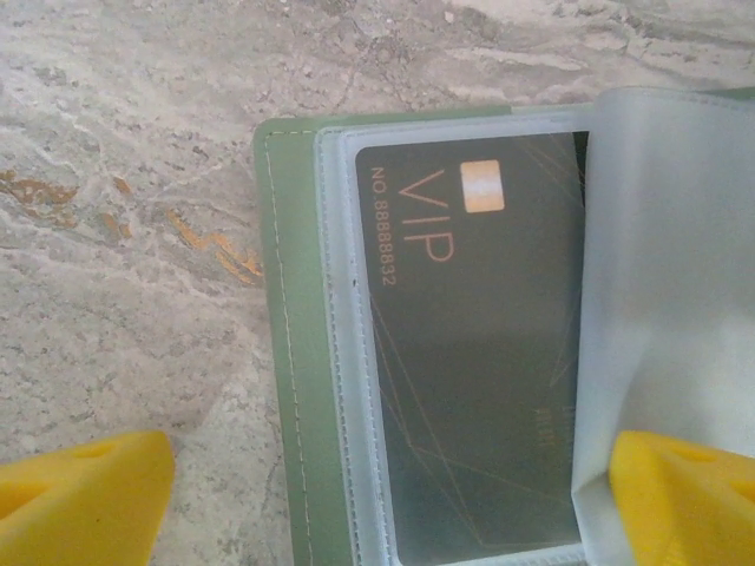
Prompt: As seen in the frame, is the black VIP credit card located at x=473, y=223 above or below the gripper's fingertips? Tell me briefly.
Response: The black VIP credit card located at x=473, y=223 appears above the gripper's fingertips in the frame.

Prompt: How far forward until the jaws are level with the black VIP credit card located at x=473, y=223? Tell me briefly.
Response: 1.1 in more.

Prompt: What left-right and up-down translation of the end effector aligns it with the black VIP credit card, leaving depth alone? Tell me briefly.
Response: Roughly 0.7 in right and 1.6 in up.

